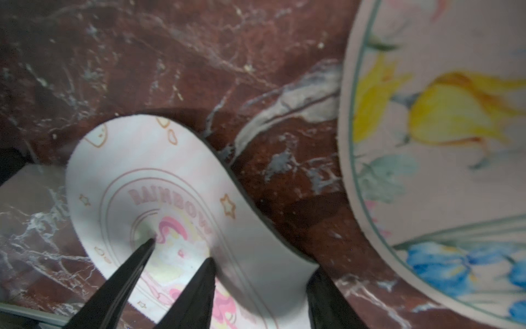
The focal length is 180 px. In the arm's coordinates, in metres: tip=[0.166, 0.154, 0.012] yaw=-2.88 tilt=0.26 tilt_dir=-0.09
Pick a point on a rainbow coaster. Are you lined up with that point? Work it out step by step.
Rainbow coaster: pixel (159, 170)
Going straight down, the gripper lands at: (262, 254)
Offset right in the image ≈ -0.050 m
Offset up in the image ≈ 0.045 m
Image right, in the arm's axes = (cos(yaw), sin(yaw)) = (cos(-2.88), sin(-2.88)) = (-0.966, -0.259)
Image up, in the arm's axes = (-sin(yaw), cos(yaw)) = (0.259, -0.966)
Move = offset right × image right + offset up × image up = -0.050 × (-0.966, -0.259) + 0.045 × (0.259, -0.966) = (0.060, -0.031) m
New position = tip + move = (0.166, 0.154) + (0.060, -0.031) = (0.226, 0.123) m
Length of the move = √(0.060² + (-0.031)²) = 0.068 m
Lined up (within 0.02 m)? 0.068 ≥ 0.02, so no
